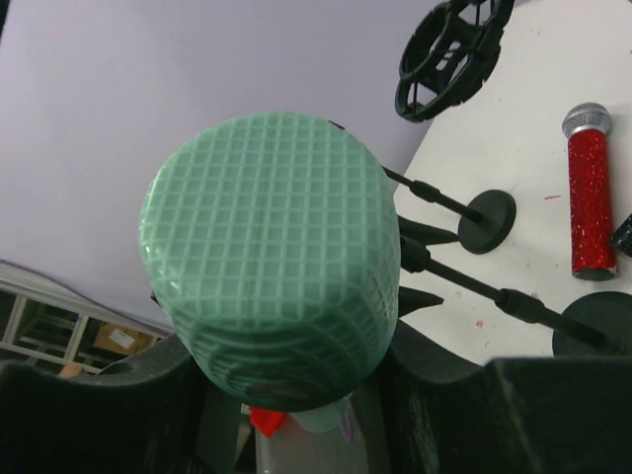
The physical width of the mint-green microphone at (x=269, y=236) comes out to 4.3 centimetres.
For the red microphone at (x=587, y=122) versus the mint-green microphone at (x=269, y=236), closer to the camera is the mint-green microphone.
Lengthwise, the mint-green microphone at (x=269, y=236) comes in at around 6.2 centimetres.
